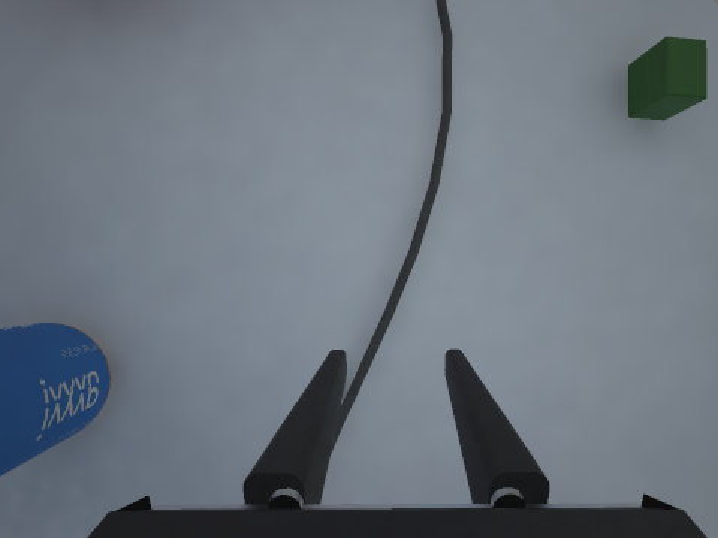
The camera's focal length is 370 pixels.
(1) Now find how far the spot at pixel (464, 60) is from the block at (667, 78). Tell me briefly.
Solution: About 10.0 centimeters.
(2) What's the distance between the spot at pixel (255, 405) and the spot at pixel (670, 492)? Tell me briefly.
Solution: That's roughly 23.0 centimeters.
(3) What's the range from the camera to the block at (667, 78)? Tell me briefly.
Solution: Around 16.8 centimeters.
